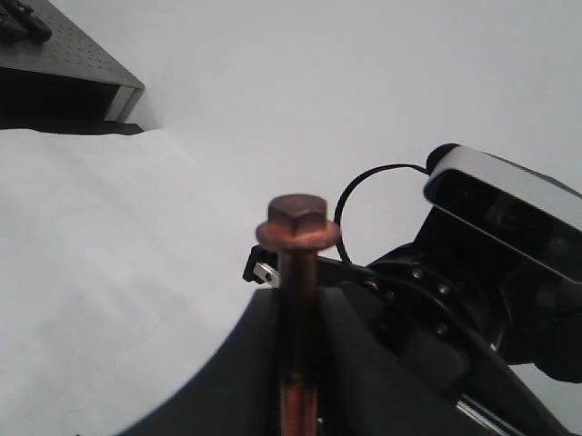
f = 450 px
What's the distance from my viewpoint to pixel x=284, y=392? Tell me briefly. The camera is separated from pixel x=284, y=392 by 10.7 centimetres.
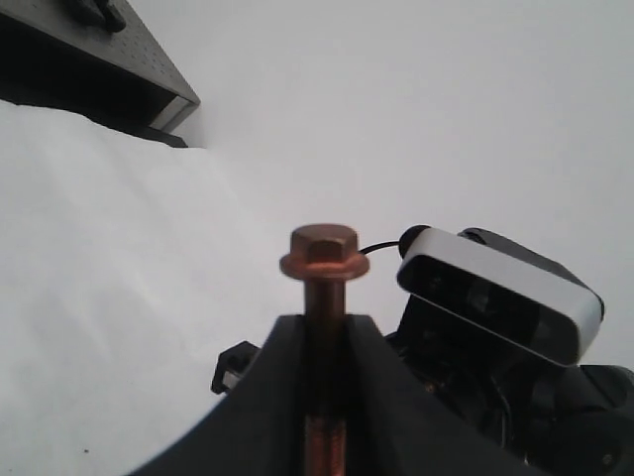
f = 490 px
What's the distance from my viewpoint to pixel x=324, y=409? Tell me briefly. The camera is separated from pixel x=324, y=409 by 10.6 centimetres.
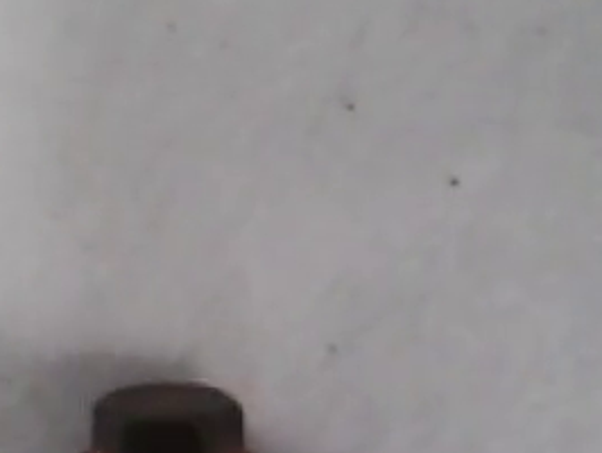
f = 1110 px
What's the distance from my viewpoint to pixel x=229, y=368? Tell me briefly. The camera is separated from pixel x=229, y=368 by 13.0 centimetres.
